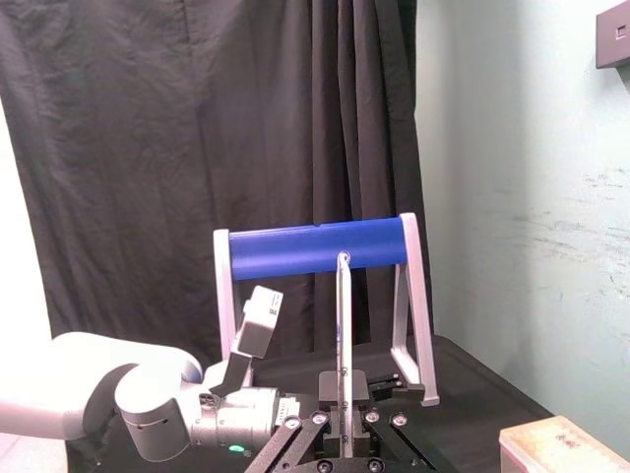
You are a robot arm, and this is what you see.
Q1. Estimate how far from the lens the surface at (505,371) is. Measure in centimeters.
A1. 106.9 centimeters

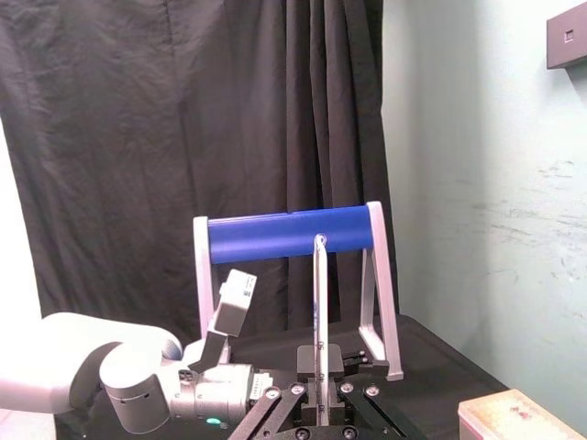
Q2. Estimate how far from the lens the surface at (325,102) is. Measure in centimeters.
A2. 97.2 centimeters

